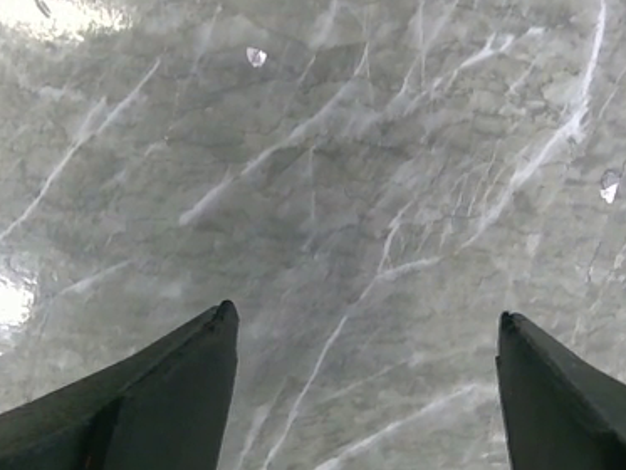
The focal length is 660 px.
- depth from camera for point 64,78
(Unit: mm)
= 229
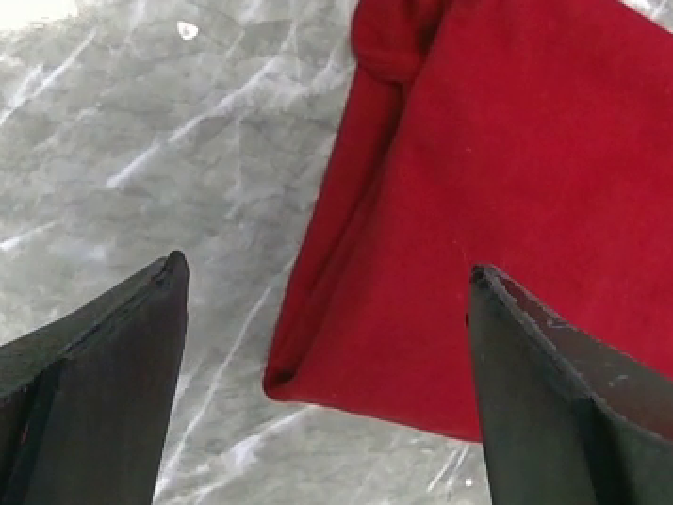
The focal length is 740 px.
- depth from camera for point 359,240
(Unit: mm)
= 299
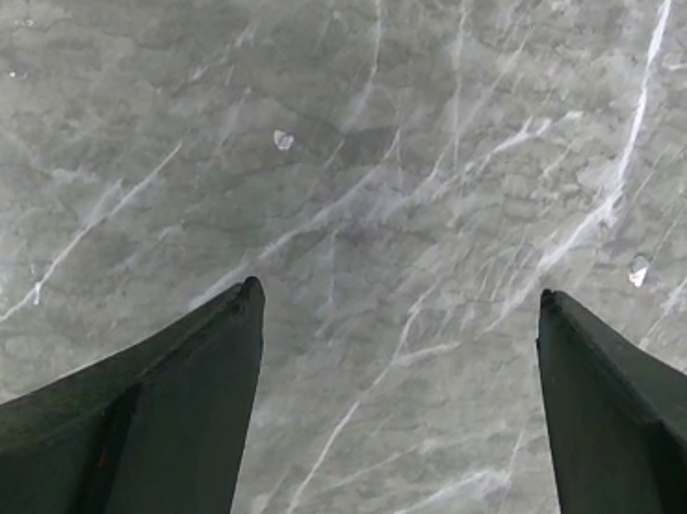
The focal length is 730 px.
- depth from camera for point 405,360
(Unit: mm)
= 296
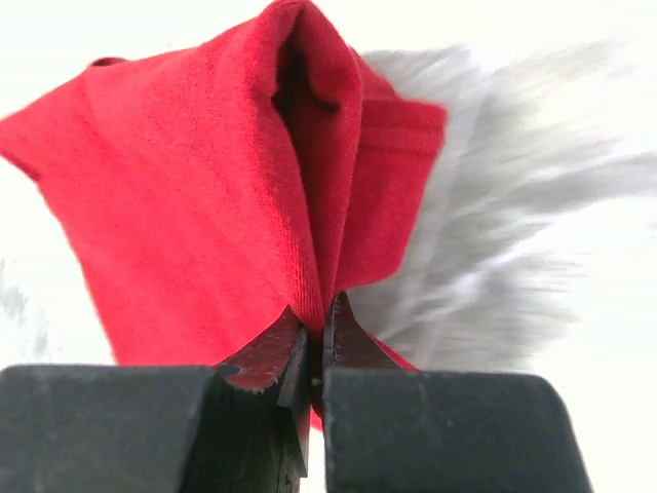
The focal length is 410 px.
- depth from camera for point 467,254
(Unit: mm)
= 209
